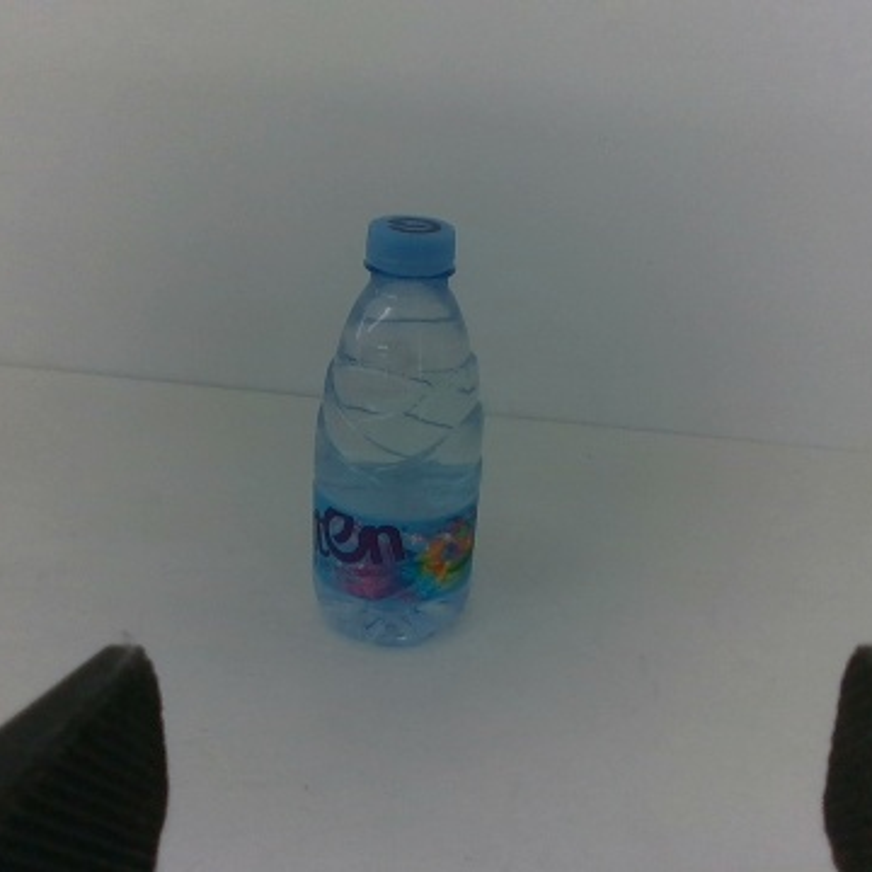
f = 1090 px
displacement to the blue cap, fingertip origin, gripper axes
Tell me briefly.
1.8 cm left, 0.2 cm up and 27.9 cm forward from the fingertips.
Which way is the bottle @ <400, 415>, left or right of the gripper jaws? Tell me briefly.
My answer: left.
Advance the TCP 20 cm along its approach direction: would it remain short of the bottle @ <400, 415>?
yes
